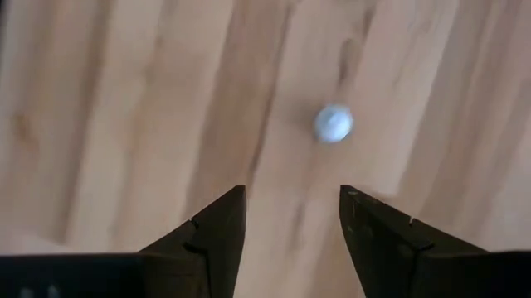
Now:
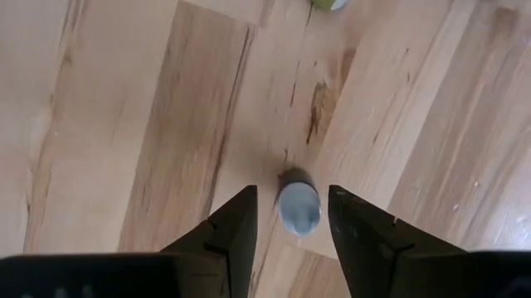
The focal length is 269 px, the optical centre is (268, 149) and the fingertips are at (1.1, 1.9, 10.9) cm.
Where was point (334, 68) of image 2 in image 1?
[357, 24]
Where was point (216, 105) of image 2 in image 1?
[266, 63]
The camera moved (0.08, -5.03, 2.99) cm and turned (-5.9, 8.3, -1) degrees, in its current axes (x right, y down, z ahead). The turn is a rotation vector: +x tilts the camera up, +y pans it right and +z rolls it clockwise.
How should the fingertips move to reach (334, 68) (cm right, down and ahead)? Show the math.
Match in image 1: (357, 24)
Lens distortion: small
With the camera's turn undone = (357, 24) rotated by (5.9, -8.3, 1) degrees = (321, -5)
Parallax in y = -5 − 68 = -73 px
Pixels from centre = -5 − 149 = -154 px
Depth = (focal length × move down − pixels from centre × move ahead) ÷ parallax = (269 × (-5.03) − (-154) × 2.99) ÷ (-73) = (-1353.07 − (-460.46)) ÷ (-73) = -892.61 ÷ (-73) = 12.2 cm
Right of the camera = (x − centre x) × depth ÷ focal length = (334 − 268) × 12.2 ÷ 269 = 3.0 cm
Down from the camera = (y − centre y) × depth ÷ focal length = (68 − 149) × 12.2 ÷ 269 = -3.7 cm
From the fingertips = (right, down, depth) − fingertips = (3.0, -3.7, 12.2) − (1.1, 1.9, 10.9) = (1.9, -5.6, 1.3) cm
Between the fingers? no
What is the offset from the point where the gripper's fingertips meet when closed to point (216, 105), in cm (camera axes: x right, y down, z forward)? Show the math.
Match in image 1: (266, 63)
Lens distortion: small
With the camera's turn undone = (266, 63) rotated by (5.9, -8.3, 1) degrees = (228, 30)
Parallax in y = 30 − 105 = -75 px
Pixels from centre = 30 − 149 = -119 px
Depth = (focal length × move down − pixels from centre × move ahead) ÷ parallax = (269 × (-5.03) − (-119) × 2.99) ÷ (-75) = (-1353.07 − (-355.81)) ÷ (-75) = -997.26 ÷ (-75) = 13.3 cm
Right of the camera = (x − centre x) × depth ÷ focal length = (216 − 268) × 13.3 ÷ 269 = -2.6 cm
Down from the camera = (y − centre y) × depth ÷ focal length = (105 − 149) × 13.3 ÷ 269 = -2.2 cm
From the fingertips = (right, down, depth) − fingertips = (-2.6, -2.2, 13.3) − (1.1, 1.9, 10.9) = (-3.7, -4.1, 2.4) cm
Between the fingers? no
